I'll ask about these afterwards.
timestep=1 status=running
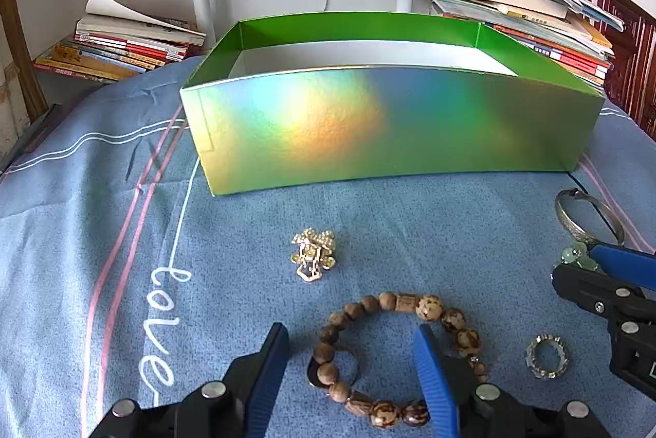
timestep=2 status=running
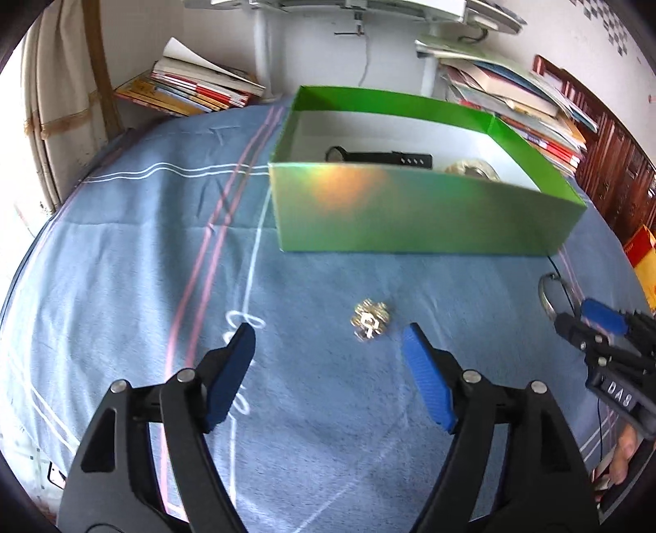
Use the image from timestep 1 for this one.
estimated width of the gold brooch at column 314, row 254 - 2.1 centimetres
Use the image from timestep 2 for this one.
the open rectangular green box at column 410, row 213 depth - 15.1 centimetres
